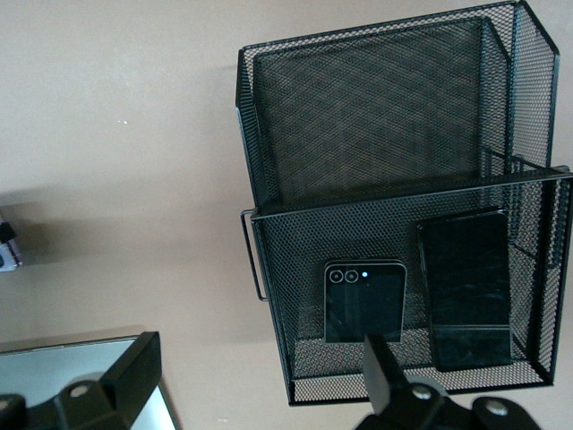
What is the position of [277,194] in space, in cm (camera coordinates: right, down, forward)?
(-1.3, -2.7, 42.6)

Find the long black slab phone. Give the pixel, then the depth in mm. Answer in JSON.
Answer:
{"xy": [466, 290], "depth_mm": 302}

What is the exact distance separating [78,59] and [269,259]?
0.318m

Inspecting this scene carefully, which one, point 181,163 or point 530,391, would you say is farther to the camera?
point 530,391

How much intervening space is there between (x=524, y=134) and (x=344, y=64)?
18.8 centimetres

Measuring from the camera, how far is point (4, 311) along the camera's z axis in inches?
19.92

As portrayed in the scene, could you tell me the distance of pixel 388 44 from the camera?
1.196ft

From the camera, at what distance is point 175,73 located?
1.271 feet

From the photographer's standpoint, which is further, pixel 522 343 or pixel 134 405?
pixel 522 343

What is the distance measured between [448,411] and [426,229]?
20.5 cm

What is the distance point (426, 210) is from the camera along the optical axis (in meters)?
0.289

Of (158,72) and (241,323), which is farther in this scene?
(241,323)

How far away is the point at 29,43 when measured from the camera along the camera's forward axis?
38.6cm

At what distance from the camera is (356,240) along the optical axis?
0.304 metres

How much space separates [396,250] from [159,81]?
0.314 metres

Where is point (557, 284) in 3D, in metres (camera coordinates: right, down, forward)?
(0.226, 0.057, 0.288)

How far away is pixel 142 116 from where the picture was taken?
0.404 m

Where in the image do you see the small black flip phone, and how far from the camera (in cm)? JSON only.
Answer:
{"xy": [362, 301], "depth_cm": 30.8}

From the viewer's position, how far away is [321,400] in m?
0.333
